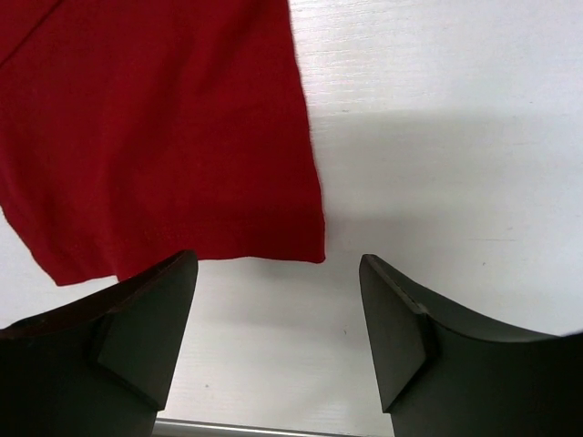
[request] Which one is more distant from the lens: pixel (345, 34) or pixel (149, 118)?
[reply] pixel (149, 118)
[request] How much distance separates the camera from pixel (127, 108)?
[reply] 6.8 inches
[request] Camera distance of pixel (299, 120)?
[reply] 6.5 inches
[request] Compute the depth of pixel (519, 288) in camera coordinates.
[reply] 7.5 inches
[request] More than 3 inches between the camera and pixel (280, 149)? Reply YES or NO.
[reply] YES
[request] If you measured straight from pixel (345, 34) to pixel (127, 108) with a ruler, what would you get?
[reply] 4.3 inches
[request] Taking depth into account, what's the distance between pixel (519, 288) and pixel (149, 118)?
[reply] 8.3 inches
